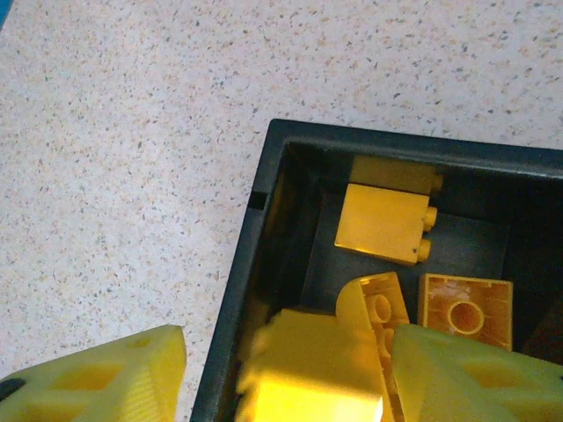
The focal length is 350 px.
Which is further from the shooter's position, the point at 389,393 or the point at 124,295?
the point at 124,295

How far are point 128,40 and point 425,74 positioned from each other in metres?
0.240

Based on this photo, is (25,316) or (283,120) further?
(25,316)

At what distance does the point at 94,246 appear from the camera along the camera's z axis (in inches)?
10.12

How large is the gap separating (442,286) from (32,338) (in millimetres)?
289

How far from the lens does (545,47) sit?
187 millimetres

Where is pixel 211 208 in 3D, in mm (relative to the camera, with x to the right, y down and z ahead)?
(-48, -4, 232)

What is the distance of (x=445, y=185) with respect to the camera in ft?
0.456

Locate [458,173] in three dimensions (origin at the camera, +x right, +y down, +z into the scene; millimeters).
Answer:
(63, -15, 123)

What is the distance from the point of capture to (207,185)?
237 millimetres

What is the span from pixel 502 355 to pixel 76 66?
364 mm

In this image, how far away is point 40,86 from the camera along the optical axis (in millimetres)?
312

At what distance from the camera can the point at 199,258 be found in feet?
0.748

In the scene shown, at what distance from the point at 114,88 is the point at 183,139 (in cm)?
8.9

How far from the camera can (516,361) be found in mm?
68

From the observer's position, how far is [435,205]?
170 mm

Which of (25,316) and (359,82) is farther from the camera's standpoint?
(25,316)
